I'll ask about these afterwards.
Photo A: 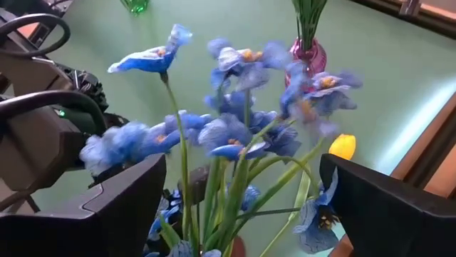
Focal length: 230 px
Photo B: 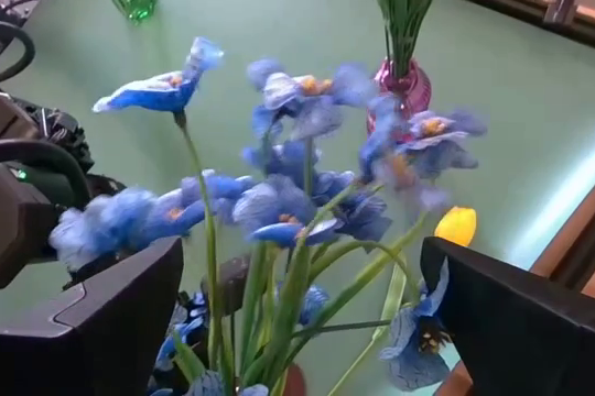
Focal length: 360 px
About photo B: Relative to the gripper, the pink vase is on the right.
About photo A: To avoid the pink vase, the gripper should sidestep left.
